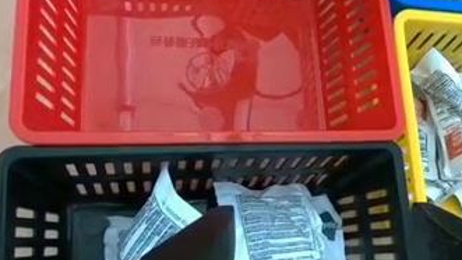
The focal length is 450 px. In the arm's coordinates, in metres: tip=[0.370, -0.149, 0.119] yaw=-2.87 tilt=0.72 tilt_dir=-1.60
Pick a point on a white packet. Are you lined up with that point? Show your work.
White packet: pixel (279, 238)
Going straight down, the gripper lands at: (250, 251)
Error right in the picture ≈ 0.013 m
Error up in the picture ≈ 0.007 m
Picture right, in the arm's axes = (cos(yaw), sin(yaw)) = (cos(-2.87), sin(-2.87)) = (-0.963, -0.268)
Picture up, in the arm's axes = (-sin(yaw), cos(yaw)) = (0.268, -0.963)
Move = error right × picture right + error up × picture up = 0.013 × (-0.963, -0.268) + 0.007 × (0.268, -0.963) = (-0.011, -0.010) m
Goal = tip + move = (0.370, -0.149) + (-0.011, -0.010) = (0.359, -0.159) m
Distance to move = √((-0.011)² + (-0.010)²) = 0.015 m
Lined up (within 0.02 m)? 0.015 < 0.02, so yes
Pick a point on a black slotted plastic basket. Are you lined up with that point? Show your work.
Black slotted plastic basket: pixel (62, 188)
Going straight down, the gripper lands at: (250, 251)
Error right in the picture ≈ -0.077 m
Error up in the picture ≈ 0.023 m
Picture right, in the arm's axes = (cos(yaw), sin(yaw)) = (cos(-2.87), sin(-2.87)) = (-0.963, -0.268)
Picture up, in the arm's axes = (-sin(yaw), cos(yaw)) = (0.268, -0.963)
Move = error right × picture right + error up × picture up = -0.077 × (-0.963, -0.268) + 0.023 × (0.268, -0.963) = (0.080, -0.002) m
Goal = tip + move = (0.370, -0.149) + (0.080, -0.002) = (0.450, -0.151) m
Distance to move = √(0.080² + (-0.002)²) = 0.080 m
Lined up (within 0.02 m)? 0.080 ≥ 0.02, so no
